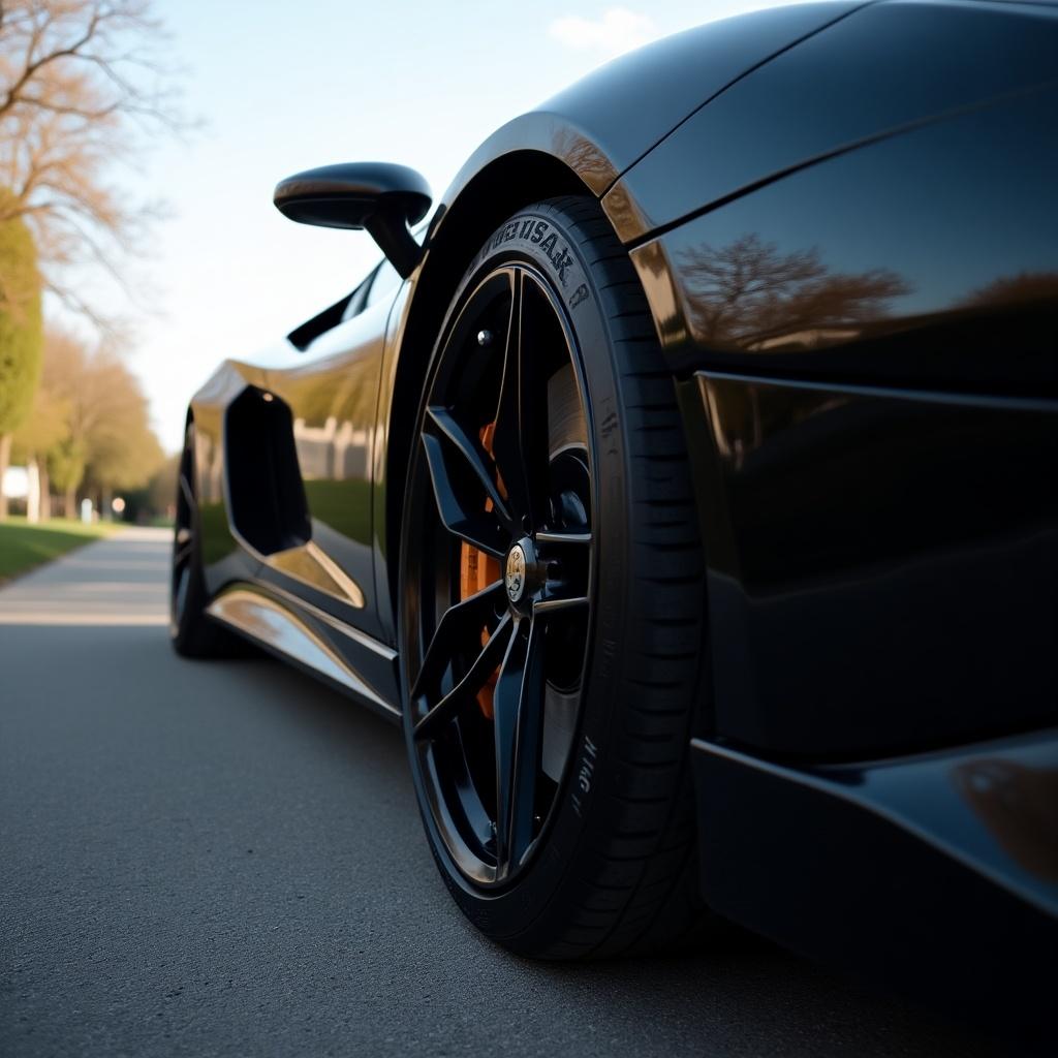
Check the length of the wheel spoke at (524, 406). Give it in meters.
0.25
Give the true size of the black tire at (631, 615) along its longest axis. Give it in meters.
0.63
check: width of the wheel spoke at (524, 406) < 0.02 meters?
no
